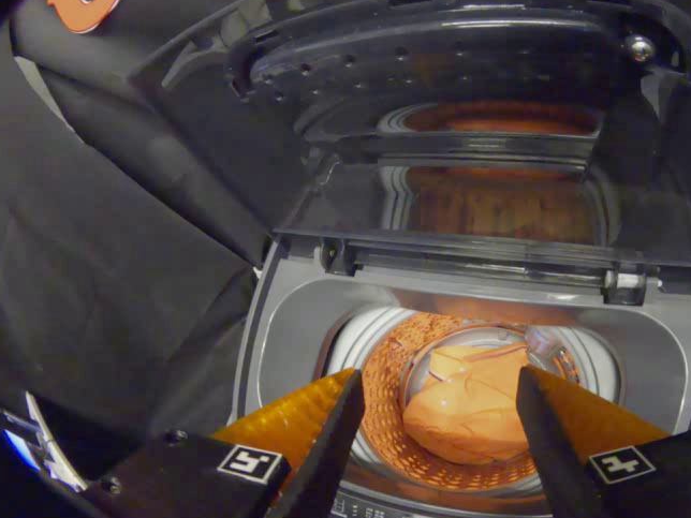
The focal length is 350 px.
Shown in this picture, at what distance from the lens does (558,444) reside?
0.266ft

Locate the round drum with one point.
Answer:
(384, 384)

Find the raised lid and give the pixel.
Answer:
[491,116]

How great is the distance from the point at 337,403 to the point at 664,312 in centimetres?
21.1

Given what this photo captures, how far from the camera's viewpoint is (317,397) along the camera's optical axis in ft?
0.43

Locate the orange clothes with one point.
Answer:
(465, 405)

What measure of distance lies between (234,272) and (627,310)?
1.07 metres

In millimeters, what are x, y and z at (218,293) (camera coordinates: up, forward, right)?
(-132, 1090, -431)

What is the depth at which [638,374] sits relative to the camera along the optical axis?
0.556 ft

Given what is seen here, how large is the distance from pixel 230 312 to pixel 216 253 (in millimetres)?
266

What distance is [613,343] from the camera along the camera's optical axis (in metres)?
0.20

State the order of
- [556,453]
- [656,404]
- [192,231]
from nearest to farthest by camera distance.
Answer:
[556,453], [656,404], [192,231]

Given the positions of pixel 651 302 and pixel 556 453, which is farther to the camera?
pixel 651 302

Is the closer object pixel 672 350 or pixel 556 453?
pixel 556 453

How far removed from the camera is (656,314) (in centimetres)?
15.4

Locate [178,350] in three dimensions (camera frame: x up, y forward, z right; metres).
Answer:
(-0.365, 1.080, -0.618)

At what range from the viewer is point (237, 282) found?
111.5 cm

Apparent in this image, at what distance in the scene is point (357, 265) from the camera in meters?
0.26

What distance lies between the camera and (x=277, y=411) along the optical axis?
0.394 ft

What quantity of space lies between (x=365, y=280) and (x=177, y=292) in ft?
3.04
